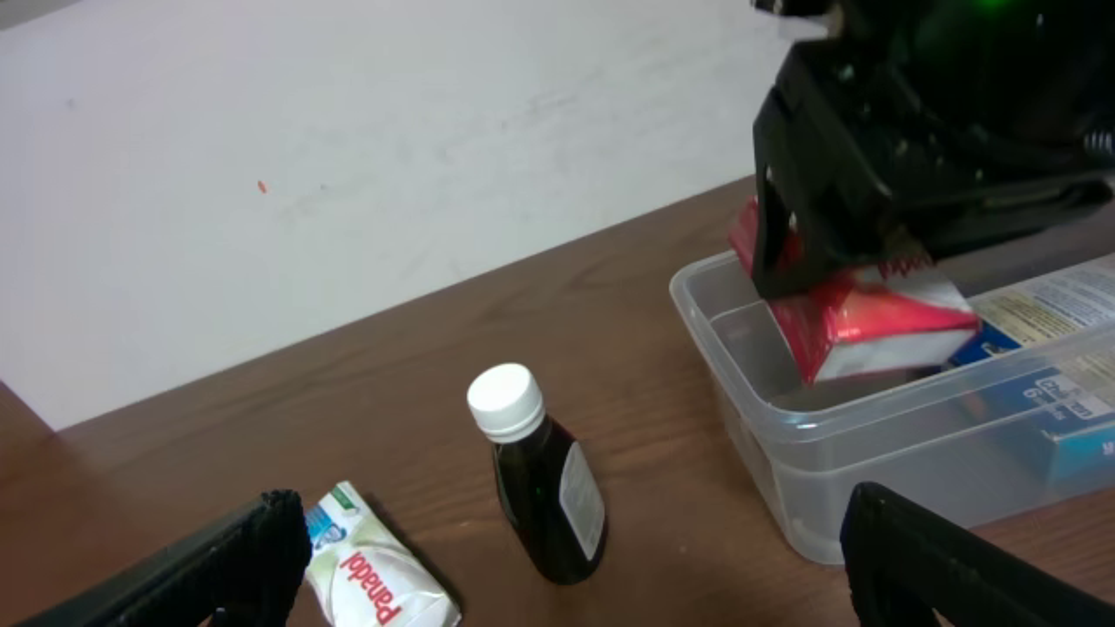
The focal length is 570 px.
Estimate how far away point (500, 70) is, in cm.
53.1
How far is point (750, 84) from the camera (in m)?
0.568
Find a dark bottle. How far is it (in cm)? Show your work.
Pixel: (551, 502)
Endpoints: (497, 490), (582, 454)
Size in the image = sqrt((582 - 497)^2 + (490 - 454)^2) = 92 px
Actual size ≈ 4.4 cm
Depth = focal length * actual size / size in the image = 570 * 4.4 / 92 = 27.3 cm
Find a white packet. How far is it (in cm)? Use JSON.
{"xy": [373, 584], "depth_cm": 27.6}
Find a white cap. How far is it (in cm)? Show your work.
Pixel: (506, 394)
Endpoints: (490, 369), (523, 436)
Size in the image = sqrt((523 - 490)^2 + (436 - 369)^2) = 75 px
Actual size ≈ 3.3 cm
Depth = focal length * actual size / size in the image = 570 * 3.3 / 75 = 25.1 cm
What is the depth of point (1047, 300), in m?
0.290
